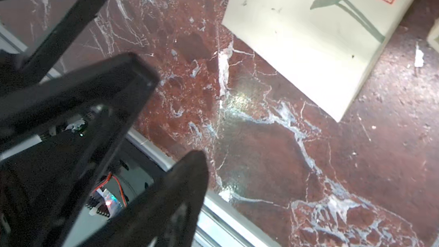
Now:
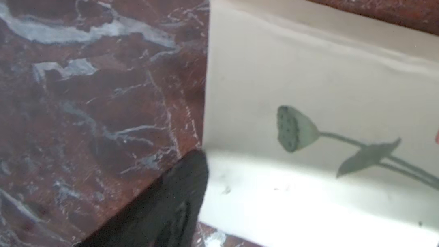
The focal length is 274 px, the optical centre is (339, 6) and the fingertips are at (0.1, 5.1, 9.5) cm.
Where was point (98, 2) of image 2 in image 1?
out of view
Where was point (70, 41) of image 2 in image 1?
out of view
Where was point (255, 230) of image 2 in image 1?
[252, 38]
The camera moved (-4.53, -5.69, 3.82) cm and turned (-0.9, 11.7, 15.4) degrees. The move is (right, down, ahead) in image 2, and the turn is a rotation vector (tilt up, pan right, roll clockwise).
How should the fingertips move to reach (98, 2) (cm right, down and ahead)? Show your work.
In image 1: out of view, so can't triangulate
Estimated depth ≈ 11.2 cm
Right of the camera = (x − centre x) × depth / focal length = (98 − 339) × 11.2 / 274 = -9.9 cm
Down from the camera = (y − centre y) × depth / focal length = (2 − 6) × 11.2 / 274 = -0.2 cm
Offset = (right, down, depth) − fingertips = (-9.9, -0.2, 11.2) − (0.1, 5.1, 9.5) = (-10.0, -5.3, 1.7) cm
Would the fingertips close on that exact spot? no
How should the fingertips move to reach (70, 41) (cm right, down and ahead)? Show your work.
In image 1: out of view, so can't triangulate
Estimated depth ≈ 12.1 cm
Right of the camera = (x − centre x) × depth / focal length = (70 − 339) × 12.1 / 274 = -11.9 cm
Down from the camera = (y − centre y) × depth / focal length = (41 − 6) × 12.1 / 274 = 1.5 cm
Offset = (right, down, depth) − fingertips = (-11.9, 1.5, 12.1) − (0.1, 5.1, 9.5) = (-12.0, -3.6, 2.6) cm
Would the fingertips close on that exact spot? no
